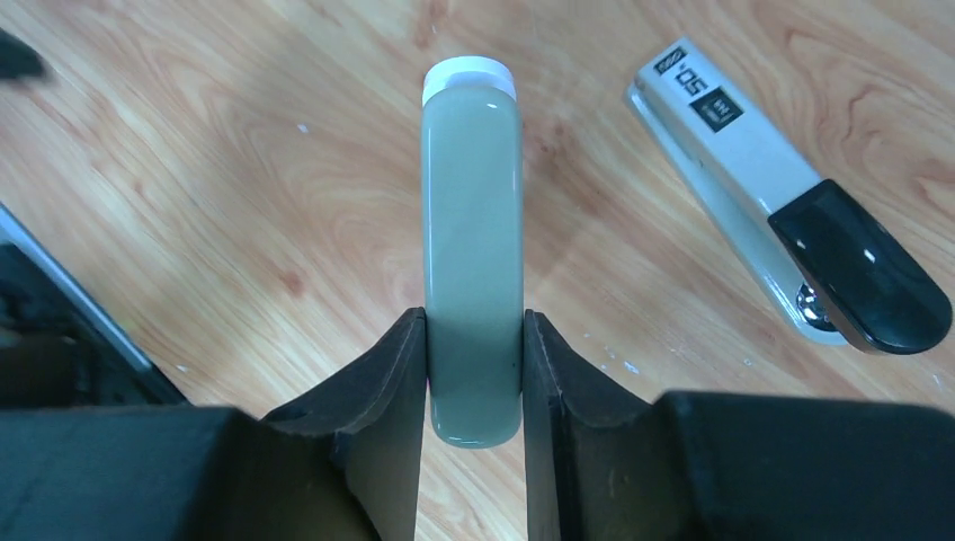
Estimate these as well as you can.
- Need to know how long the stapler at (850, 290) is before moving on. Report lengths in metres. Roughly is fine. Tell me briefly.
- The length of the stapler at (850, 290) is about 0.14 m.
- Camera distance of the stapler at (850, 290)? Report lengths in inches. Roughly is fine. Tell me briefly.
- Measured from the camera, the stapler at (850, 290) is 6 in away.
